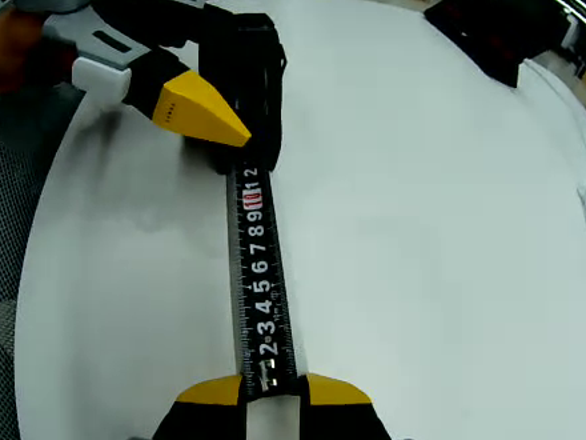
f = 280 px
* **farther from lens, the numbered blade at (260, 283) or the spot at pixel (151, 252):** The spot at pixel (151, 252)
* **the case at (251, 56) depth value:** 13.6 centimeters
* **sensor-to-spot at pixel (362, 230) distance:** 16.8 centimeters
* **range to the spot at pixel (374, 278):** 15.2 centimeters
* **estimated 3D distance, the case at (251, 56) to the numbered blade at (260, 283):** 11.9 centimeters
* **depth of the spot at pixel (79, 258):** 14.6 centimeters
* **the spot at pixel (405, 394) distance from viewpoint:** 12.1 centimeters
